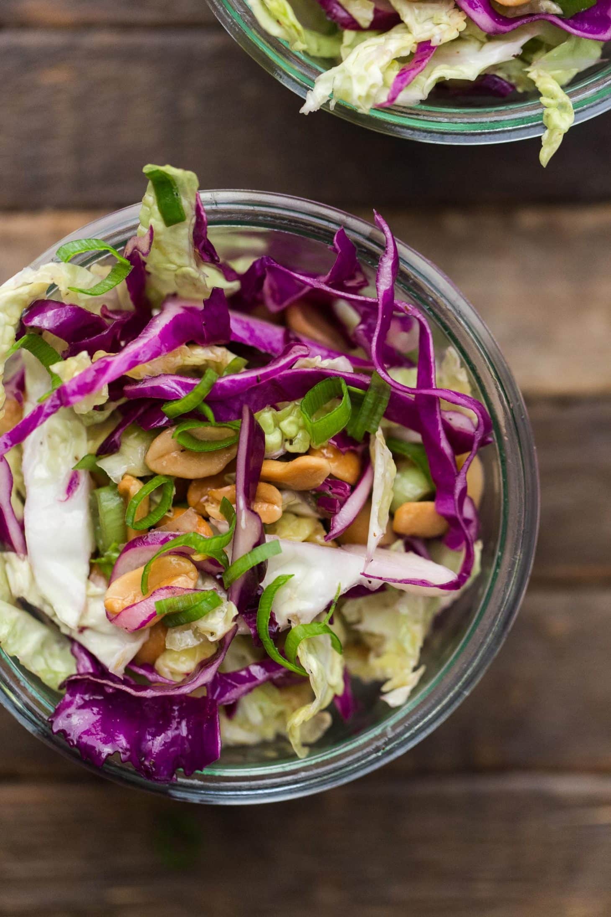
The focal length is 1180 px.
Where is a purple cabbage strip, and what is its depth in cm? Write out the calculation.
Pixel: (429, 409)
Opposite edges: (376, 214), (467, 577)
Size in pixels = sqrt((467 - 376)^2 + (577 - 214)^2) = 374 px
True size: about 6.4 cm
Depth = focal length * true size / size in pixels = 1180 * 6.4 / 374 = 20.2 cm
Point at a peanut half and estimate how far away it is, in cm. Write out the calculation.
Pixel: (156, 580)
Opposite edges: (103, 601), (193, 564)
Size in pixels = sqrt((193 - 103)^2 + (601 - 564)^2) = 97 px
True size: about 1.6 cm
Depth = focal length * true size / size in pixels = 1180 * 1.6 / 97 = 19.5 cm
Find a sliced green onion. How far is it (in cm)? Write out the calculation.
Pixel: (265, 624)
Opposite edges: (269, 583), (279, 664)
Size in pixels = sqrt((279 - 269)^2 + (664 - 583)^2) = 82 px
True size: about 1.3 cm
Depth = focal length * true size / size in pixels = 1180 * 1.3 / 82 = 18.7 cm
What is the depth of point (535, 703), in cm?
24.6
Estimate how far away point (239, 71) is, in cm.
23.0
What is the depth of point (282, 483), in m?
0.20
